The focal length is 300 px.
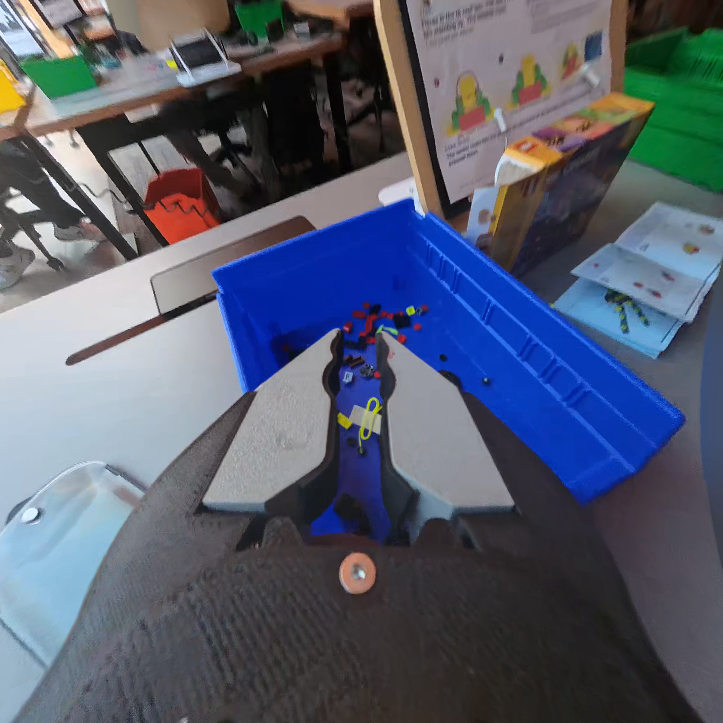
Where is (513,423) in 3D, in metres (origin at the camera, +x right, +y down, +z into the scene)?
(0.135, 0.055, 0.270)

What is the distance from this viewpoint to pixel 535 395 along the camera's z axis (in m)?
0.248

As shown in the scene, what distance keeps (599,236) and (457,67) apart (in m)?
0.271

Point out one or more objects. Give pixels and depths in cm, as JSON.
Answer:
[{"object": "blue bin", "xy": [508, 331], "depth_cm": 25.0}]

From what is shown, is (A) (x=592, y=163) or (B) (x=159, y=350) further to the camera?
(B) (x=159, y=350)

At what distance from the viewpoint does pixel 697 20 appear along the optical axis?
2.474 m

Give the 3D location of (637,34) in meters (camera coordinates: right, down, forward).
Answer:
(2.314, -2.743, 2.541)

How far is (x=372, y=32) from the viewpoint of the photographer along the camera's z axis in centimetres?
151.4

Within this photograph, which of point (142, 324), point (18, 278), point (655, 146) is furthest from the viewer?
point (18, 278)

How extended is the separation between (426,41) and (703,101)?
1.329ft

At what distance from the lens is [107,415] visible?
0.325 meters

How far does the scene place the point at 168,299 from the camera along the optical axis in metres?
0.417

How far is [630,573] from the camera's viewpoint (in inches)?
8.11

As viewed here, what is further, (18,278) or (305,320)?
(18,278)

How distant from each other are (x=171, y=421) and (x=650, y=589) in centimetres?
41.2

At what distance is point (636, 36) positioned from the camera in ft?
8.333

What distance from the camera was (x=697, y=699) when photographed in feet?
0.566

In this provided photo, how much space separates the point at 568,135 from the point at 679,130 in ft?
1.055
